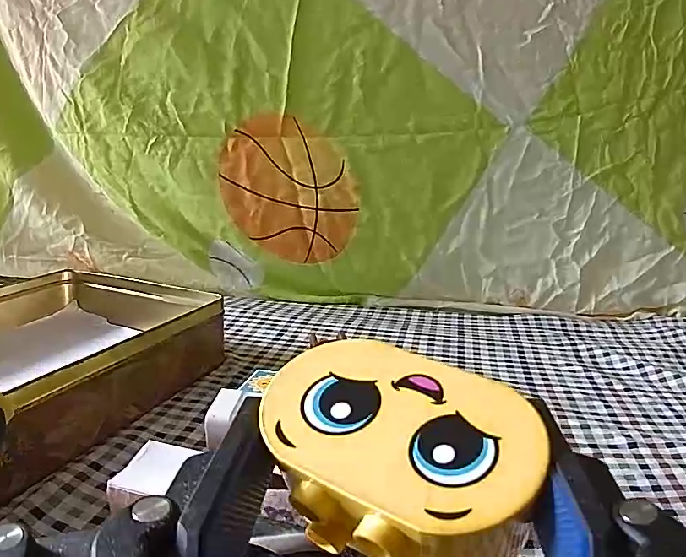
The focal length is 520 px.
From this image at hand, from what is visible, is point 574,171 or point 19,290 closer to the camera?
point 19,290

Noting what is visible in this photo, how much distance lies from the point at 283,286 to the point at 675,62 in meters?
0.527

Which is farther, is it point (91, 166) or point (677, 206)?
point (91, 166)

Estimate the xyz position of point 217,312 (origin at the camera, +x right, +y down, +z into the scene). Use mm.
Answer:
(-96, 26, 390)

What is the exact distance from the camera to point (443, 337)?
0.482 meters

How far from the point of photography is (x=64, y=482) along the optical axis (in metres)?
0.218

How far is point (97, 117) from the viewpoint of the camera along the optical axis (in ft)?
1.772

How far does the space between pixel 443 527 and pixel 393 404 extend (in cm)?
2.9

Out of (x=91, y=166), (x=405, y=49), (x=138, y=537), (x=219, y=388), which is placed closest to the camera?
(x=138, y=537)

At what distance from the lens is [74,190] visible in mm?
581

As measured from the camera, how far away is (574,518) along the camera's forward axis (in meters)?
0.073

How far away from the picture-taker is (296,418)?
4.10 inches

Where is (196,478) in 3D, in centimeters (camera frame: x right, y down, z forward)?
(-2.7, 3.6, 8.8)

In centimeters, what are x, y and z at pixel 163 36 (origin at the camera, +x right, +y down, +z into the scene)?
(-20.5, -26.7, 51.1)

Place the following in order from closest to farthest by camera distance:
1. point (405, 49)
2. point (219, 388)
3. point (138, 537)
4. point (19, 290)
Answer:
point (138, 537) → point (219, 388) → point (19, 290) → point (405, 49)

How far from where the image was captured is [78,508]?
0.671 ft

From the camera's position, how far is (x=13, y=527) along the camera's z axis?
0.223ft

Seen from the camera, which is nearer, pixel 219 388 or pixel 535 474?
pixel 535 474

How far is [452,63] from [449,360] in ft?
0.992

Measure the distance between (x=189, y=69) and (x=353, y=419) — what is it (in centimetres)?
51.7

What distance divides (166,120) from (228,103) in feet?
0.247

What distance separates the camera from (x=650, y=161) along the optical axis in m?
0.496

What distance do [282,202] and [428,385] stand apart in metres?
0.456
